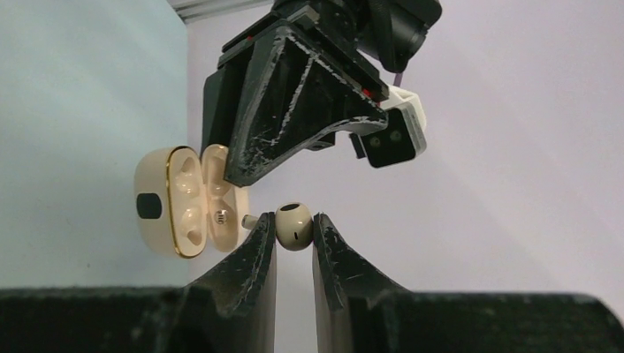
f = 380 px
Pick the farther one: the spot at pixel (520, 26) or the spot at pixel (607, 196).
The spot at pixel (520, 26)

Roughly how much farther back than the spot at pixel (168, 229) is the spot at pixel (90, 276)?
268 mm

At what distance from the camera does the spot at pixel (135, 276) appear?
520 mm

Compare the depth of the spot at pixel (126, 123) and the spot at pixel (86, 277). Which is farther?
The spot at pixel (126, 123)

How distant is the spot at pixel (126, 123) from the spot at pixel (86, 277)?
233 mm

